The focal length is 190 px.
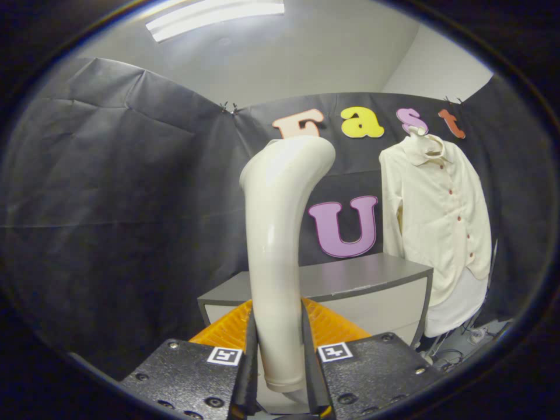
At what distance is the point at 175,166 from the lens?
55.3 centimetres

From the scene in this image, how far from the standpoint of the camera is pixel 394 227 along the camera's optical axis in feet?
1.57

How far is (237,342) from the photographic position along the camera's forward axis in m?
0.08

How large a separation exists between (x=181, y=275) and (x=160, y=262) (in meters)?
0.08

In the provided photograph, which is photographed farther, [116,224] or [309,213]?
[309,213]

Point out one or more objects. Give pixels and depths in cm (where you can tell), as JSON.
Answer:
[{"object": "cream garment steamer", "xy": [278, 233]}, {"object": "grey table", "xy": [357, 277], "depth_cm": 36.0}, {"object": "cream shirt", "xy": [441, 216], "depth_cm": 42.2}]

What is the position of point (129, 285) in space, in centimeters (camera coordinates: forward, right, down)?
(33.3, -38.1, 21.3)

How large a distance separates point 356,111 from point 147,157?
1.03 metres

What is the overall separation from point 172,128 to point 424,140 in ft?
2.98

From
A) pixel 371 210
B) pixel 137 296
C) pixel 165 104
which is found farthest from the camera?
pixel 371 210

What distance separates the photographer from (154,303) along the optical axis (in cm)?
38.0

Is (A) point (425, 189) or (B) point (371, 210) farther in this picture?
(B) point (371, 210)

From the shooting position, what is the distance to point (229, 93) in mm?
1140

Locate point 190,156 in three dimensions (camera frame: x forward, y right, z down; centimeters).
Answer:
(62.4, -32.7, -22.8)

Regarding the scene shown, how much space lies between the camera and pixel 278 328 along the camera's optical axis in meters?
0.10

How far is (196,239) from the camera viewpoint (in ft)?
1.85

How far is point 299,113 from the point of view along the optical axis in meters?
0.91

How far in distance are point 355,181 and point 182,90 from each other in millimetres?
934
